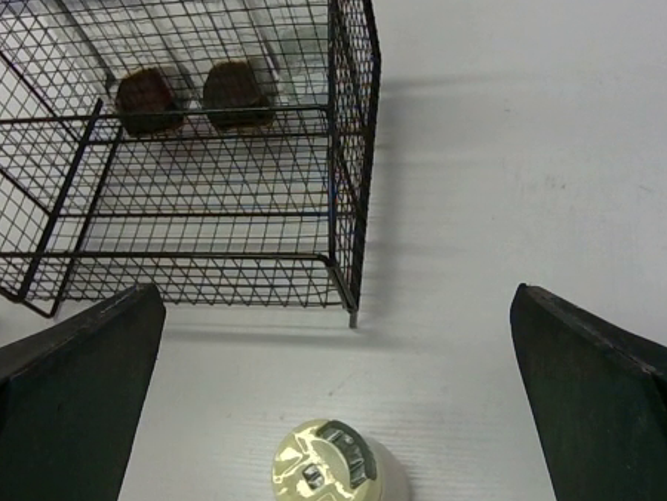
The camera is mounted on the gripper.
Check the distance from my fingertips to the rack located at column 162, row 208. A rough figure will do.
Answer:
37 centimeters
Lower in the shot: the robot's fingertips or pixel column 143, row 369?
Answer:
pixel column 143, row 369
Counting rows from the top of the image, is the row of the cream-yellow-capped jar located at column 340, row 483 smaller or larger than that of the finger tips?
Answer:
larger
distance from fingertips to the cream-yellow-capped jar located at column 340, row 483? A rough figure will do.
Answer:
15 centimeters
